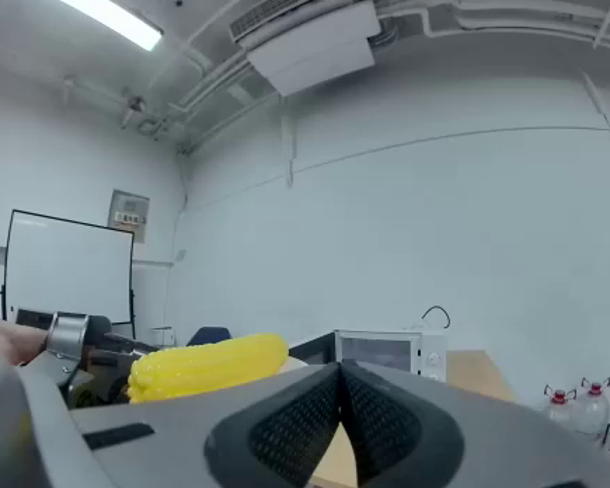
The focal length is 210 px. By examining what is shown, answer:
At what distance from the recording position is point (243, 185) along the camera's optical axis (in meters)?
1.954

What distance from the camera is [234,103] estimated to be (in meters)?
1.999

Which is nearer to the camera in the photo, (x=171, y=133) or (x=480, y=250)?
(x=480, y=250)

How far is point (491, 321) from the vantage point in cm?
81.3

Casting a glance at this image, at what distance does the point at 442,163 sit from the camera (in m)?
1.076

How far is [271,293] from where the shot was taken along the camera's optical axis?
159.4cm

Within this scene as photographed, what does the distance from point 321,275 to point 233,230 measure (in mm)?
985

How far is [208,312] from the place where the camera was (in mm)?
1979

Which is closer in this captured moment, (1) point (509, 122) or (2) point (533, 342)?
(2) point (533, 342)

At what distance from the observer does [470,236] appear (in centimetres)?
94.3

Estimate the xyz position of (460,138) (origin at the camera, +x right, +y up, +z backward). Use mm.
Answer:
(940, 686, -1027)

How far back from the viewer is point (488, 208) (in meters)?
0.904

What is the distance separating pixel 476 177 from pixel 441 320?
86.4 cm

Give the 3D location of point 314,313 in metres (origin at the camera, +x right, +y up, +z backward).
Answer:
(0.058, -0.466, -1.380)

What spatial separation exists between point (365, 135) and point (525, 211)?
1146mm

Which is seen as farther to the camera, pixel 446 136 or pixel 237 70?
pixel 237 70

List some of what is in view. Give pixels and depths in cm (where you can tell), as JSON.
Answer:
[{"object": "corn", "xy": [209, 365]}, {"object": "microwave", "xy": [383, 351], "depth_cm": 66.0}]

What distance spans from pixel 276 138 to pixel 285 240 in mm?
964
